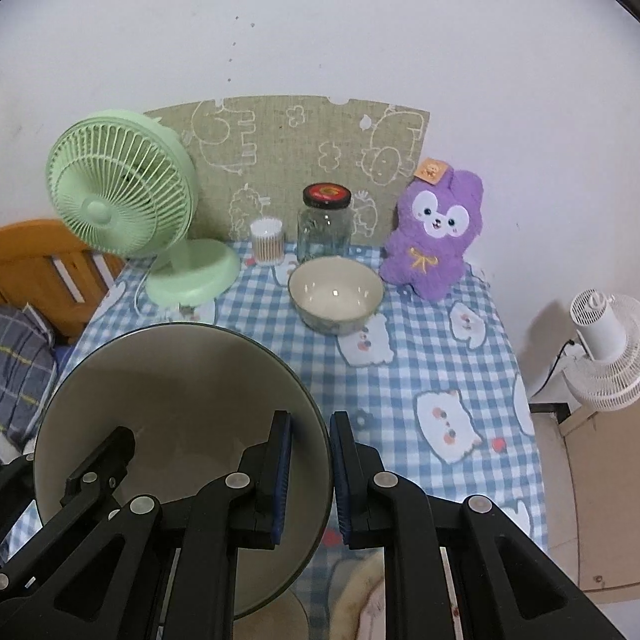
Question: For grasp planning purposes, which is wider in reality, the purple plush or the cotton swab jar?
Answer: the purple plush

Question: In the camera view, which way is the cotton swab jar from the purple plush: left or right?
Answer: left

Question: From the viewpoint of the camera, is the purple plush to the right or left of the large bowl near (198,393)?
Answer: right

Question: To get to the purple plush, does the large bowl near (198,393) need to travel up or down in the frame?
Answer: up

Question: Looking at the frame, which way is the large bowl near (198,393) from the cotton swab jar, up or down?
Answer: down

Question: Relative to the cotton swab jar, is the large bowl near (198,393) farther from or closer to the camera?
Answer: closer

Question: In camera depth, does carrying the large bowl near (198,393) to the purple plush take it farther from the lens or closer to the lens?
Answer: farther

